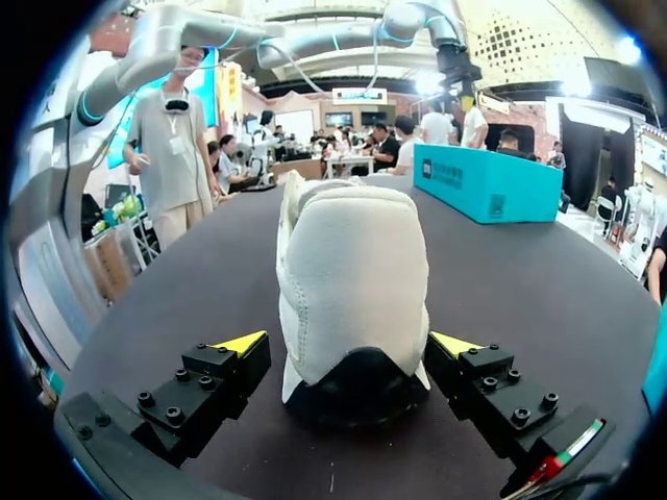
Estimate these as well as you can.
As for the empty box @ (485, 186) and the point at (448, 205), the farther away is the point at (448, 205).
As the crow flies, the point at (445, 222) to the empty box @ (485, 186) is 10.5 cm.
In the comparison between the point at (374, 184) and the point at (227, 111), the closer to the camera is the point at (374, 184).
